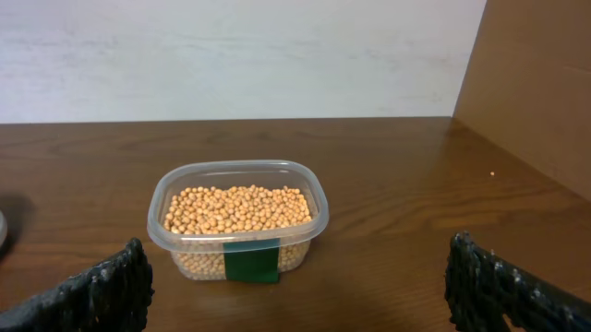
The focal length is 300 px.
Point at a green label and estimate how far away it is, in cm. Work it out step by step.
Pixel: (251, 264)
Endpoints: (224, 260), (277, 260)
Span in the image = 277 - 224 = 53 px
Actual span ~ 4.5 cm
Depth = focal length * actual span / span in the image = 300 * 4.5 / 53 = 25.5 cm
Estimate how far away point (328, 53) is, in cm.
57.2
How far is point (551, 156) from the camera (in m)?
0.483
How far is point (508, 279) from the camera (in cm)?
7.1
